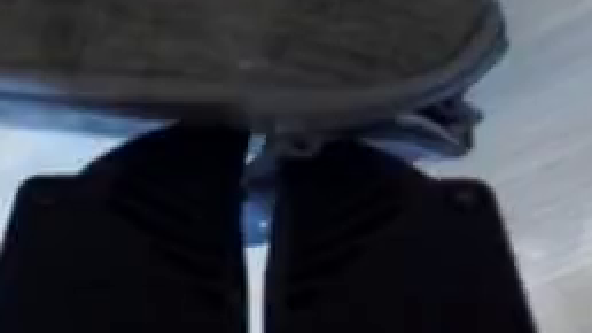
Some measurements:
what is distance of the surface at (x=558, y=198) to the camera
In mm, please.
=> roughly 282 mm
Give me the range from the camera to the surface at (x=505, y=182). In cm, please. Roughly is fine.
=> roughly 28 cm
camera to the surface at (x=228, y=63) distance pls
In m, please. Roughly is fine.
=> roughly 0.19 m
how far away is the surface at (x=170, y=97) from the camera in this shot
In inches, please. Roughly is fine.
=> roughly 7 in
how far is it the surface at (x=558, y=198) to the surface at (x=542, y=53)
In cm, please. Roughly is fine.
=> roughly 5 cm
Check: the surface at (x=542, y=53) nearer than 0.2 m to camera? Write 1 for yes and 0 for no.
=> 0
